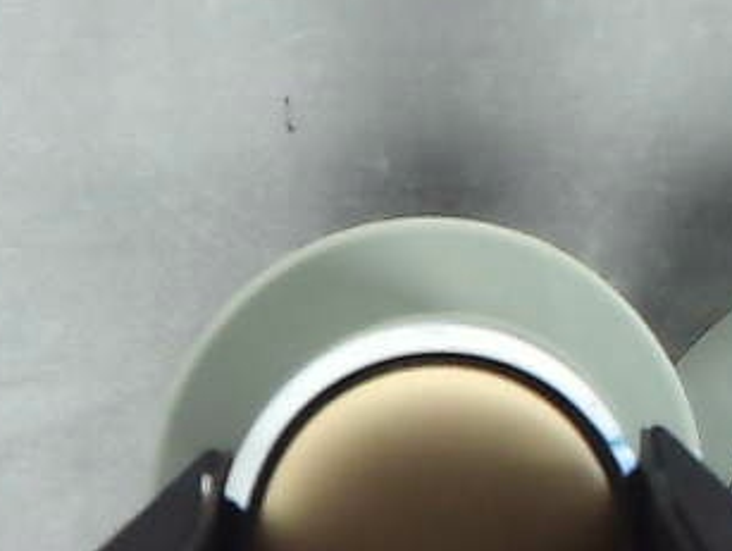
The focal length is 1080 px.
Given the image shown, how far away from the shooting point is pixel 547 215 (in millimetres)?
421

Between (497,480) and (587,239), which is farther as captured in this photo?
(587,239)

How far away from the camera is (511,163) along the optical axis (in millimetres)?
425

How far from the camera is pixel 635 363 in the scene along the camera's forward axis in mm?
132

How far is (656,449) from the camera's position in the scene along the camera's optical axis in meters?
0.107

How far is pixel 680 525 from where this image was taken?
0.303ft

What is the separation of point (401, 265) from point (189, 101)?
0.320m

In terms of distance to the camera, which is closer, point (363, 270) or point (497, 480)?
point (497, 480)

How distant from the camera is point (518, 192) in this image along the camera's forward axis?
0.424 metres

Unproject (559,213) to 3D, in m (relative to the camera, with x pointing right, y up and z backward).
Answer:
(0.076, 0.024, -0.423)

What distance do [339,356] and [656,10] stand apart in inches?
14.29

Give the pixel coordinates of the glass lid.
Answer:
(256, 44)

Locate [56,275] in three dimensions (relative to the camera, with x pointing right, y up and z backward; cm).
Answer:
(-11.7, 0.0, -42.3)

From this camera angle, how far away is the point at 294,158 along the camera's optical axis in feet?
1.397

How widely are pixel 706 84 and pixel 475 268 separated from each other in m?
0.338

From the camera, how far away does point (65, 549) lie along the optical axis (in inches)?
16.16
